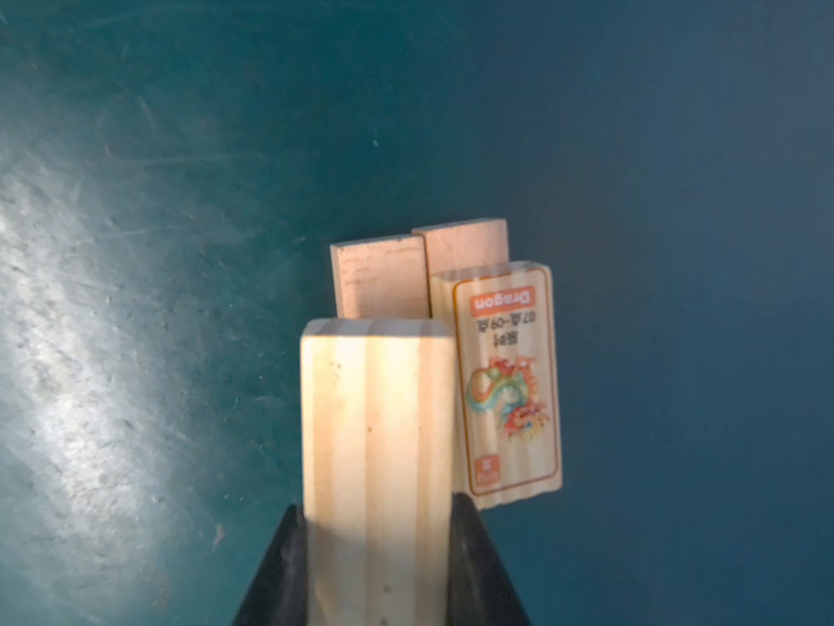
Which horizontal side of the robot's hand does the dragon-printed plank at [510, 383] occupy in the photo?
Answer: right
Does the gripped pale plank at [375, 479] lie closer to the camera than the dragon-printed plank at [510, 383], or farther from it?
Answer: closer
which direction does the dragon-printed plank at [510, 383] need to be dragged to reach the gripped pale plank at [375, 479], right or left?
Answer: left
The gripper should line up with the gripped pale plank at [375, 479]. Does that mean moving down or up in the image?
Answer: up
